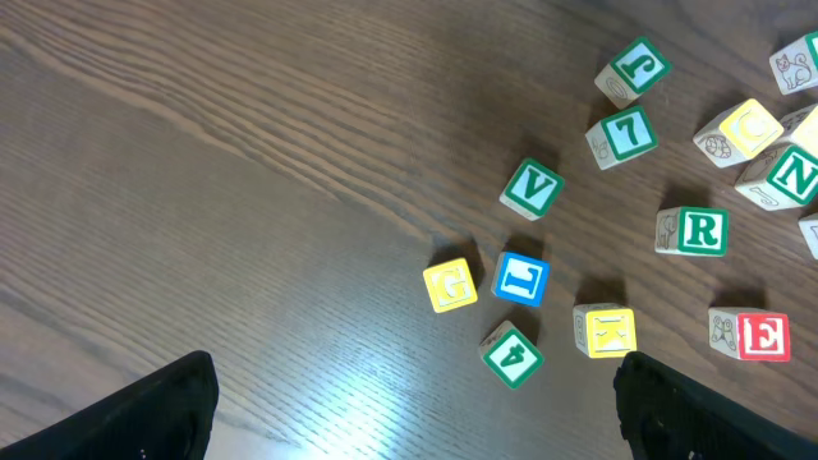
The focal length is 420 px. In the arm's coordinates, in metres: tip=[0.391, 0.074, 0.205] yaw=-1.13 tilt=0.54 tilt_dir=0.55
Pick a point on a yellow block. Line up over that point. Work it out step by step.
Yellow block: pixel (447, 276)
Going straight down, the gripper lands at: (429, 302)
Offset right in the image ≈ 0.013 m
Offset up in the image ≈ 0.017 m
Image right, in the arm's axes = (cos(yaw), sin(yaw)) = (cos(-1.13), sin(-1.13)) = (0.427, -0.904)
Image up, in the arm's axes = (-sin(yaw), cos(yaw)) = (0.904, 0.427)
Move = offset right × image right + offset up × image up = 0.013 × (0.427, -0.904) + 0.017 × (0.904, 0.427) = (0.021, -0.004) m
Target = tip + move = (0.391, 0.074) + (0.021, -0.004) = (0.412, 0.070) m
Length of the move = √(0.021² + (-0.004)²) = 0.021 m
Lined up before moving (within 0.02 m)? 0.021 ≥ 0.02, so no
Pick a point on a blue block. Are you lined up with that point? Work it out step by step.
Blue block: pixel (520, 276)
Going straight down, the gripper lands at: (429, 302)
Offset right in the image ≈ 0.060 m
Offset up in the image ≈ 0.018 m
Image right, in the arm's axes = (cos(yaw), sin(yaw)) = (cos(-1.13), sin(-1.13)) = (0.427, -0.904)
Image up, in the arm's axes = (-sin(yaw), cos(yaw)) = (0.904, 0.427)
Move = offset right × image right + offset up × image up = 0.060 × (0.427, -0.904) + 0.018 × (0.904, 0.427) = (0.042, -0.047) m
Target = tip + move = (0.391, 0.074) + (0.042, -0.047) = (0.433, 0.027) m
Length of the move = √(0.042² + (-0.047)²) = 0.063 m
Lined up (within 0.02 m)? 0.063 ≥ 0.02, so no
